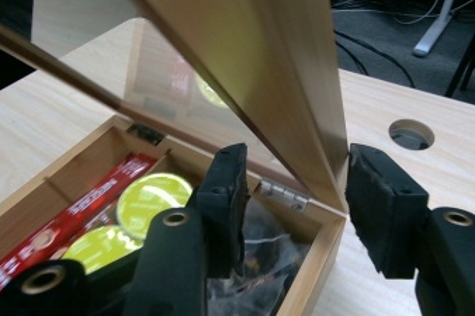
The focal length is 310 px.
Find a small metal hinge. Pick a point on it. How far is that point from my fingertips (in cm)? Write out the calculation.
Where the fingertips would meet: pixel (294, 165), depth ~ 11.2 cm
Small metal hinge: pixel (274, 191), depth ~ 22.1 cm
Ahead = object depth - fingertip depth = 22.1 - 11.2 = 10.9 cm
Right of the fingertips ~ -0.6 cm
Down from the fingertips ~ 2.6 cm
Straight-line distance = sqrt(ahead**2 + right**2 + down**2) = sqrt(10.9**2 + (-0.6)**2 + 2.6**2) = 11.2 cm
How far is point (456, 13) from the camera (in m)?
1.75
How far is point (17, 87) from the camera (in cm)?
45.6
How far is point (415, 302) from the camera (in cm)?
23.3
